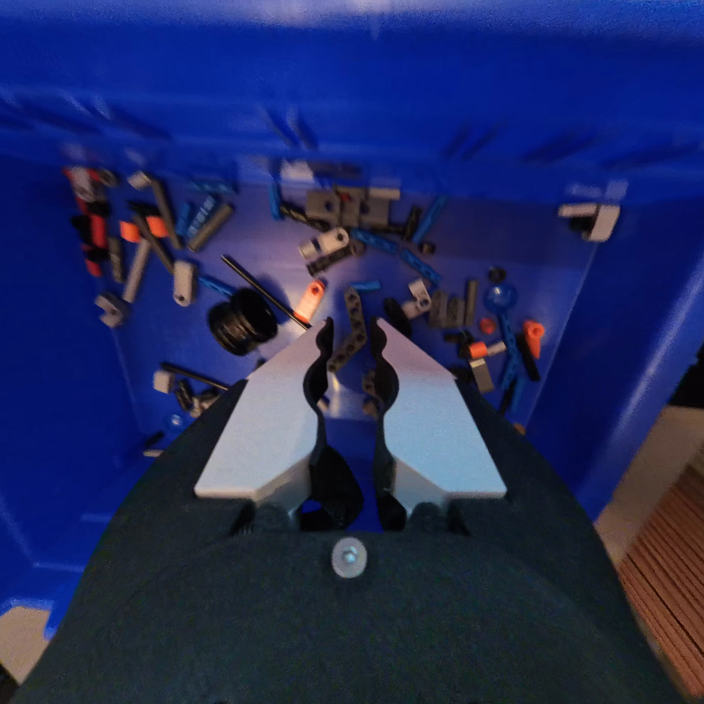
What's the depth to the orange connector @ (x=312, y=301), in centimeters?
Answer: It's 15.7 cm away.
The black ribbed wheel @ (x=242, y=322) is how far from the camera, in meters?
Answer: It's 0.142 m away.
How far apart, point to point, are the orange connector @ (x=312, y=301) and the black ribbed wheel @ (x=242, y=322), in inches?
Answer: 1.5 in
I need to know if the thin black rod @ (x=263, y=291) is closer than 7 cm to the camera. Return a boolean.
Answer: false
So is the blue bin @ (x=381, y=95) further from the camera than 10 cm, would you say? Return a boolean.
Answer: false
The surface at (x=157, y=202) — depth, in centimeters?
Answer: 14.4 cm.
